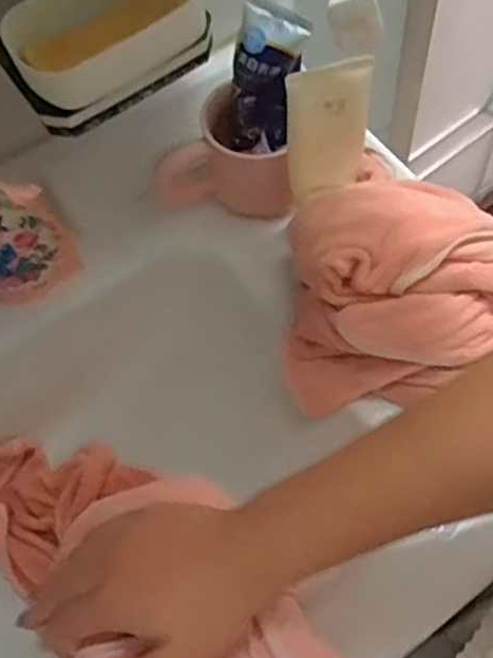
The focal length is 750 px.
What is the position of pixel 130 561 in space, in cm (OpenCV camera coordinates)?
(-5.8, 11.6, 37.4)

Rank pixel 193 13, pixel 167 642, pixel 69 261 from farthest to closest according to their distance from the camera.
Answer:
pixel 69 261
pixel 193 13
pixel 167 642

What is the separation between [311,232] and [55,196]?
224 millimetres

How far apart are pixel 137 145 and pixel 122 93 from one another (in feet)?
0.36

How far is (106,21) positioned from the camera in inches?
19.21

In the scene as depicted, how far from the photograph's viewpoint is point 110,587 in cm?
37.4

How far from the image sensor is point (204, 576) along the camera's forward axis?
1.173 feet

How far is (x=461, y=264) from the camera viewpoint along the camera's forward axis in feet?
1.62

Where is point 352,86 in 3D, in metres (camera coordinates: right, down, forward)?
(0.069, -0.159, 0.492)

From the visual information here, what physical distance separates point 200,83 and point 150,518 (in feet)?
1.18

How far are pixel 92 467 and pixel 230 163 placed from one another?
265mm

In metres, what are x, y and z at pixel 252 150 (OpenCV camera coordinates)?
(0.005, -0.136, 0.578)

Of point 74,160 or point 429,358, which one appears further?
point 74,160

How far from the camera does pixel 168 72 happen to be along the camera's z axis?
1.621 ft

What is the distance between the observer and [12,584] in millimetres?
594

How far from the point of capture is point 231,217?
0.61 metres

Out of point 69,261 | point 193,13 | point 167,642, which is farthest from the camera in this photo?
point 69,261

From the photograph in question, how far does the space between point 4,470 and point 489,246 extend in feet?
1.38

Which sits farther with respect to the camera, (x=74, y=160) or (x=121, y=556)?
(x=74, y=160)

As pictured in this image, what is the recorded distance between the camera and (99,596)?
37.5cm

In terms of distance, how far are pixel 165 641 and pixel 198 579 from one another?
0.106 ft

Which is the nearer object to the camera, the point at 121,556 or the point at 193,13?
the point at 121,556

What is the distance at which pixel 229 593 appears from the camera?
35.4 centimetres
